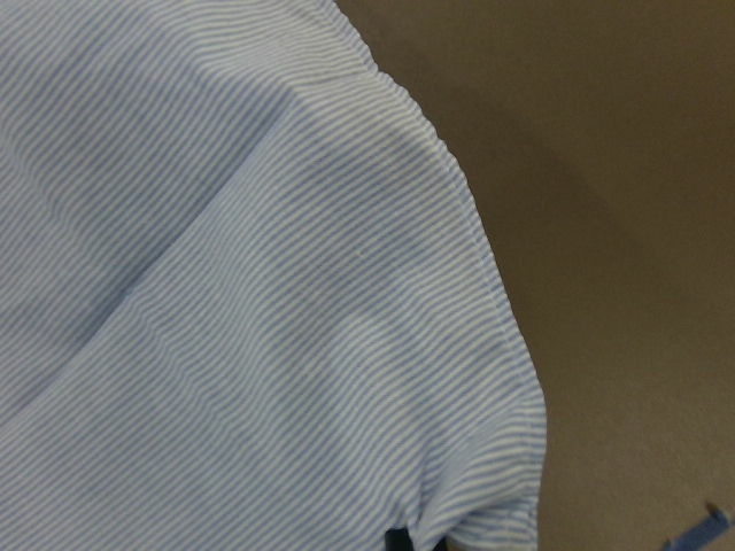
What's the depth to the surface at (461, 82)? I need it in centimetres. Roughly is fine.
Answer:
Roughly 21cm.
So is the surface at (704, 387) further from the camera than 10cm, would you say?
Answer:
Yes.
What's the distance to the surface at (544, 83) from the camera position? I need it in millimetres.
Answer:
208mm.
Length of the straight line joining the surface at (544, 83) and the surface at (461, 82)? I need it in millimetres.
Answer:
approx 33mm
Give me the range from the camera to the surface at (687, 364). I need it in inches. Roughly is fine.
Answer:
I'd say 8in.
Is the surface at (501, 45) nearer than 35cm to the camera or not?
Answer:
Yes.
